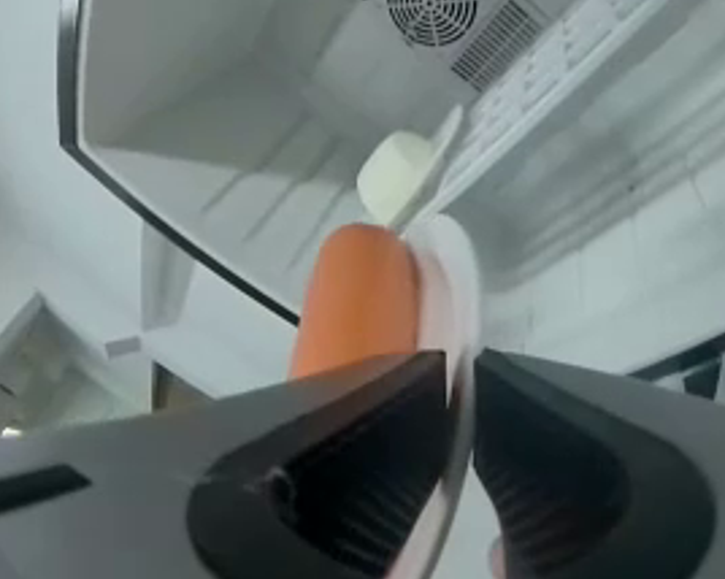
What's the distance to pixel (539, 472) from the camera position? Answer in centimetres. 8.7 cm
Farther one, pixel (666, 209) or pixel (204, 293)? pixel (204, 293)
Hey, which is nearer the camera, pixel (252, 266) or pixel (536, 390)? pixel (536, 390)
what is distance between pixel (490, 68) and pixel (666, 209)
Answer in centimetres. 19.9 cm
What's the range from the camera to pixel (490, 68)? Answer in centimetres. 31.5 cm
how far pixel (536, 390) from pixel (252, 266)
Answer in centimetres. 27.2 cm
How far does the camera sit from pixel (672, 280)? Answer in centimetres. 24.0 cm
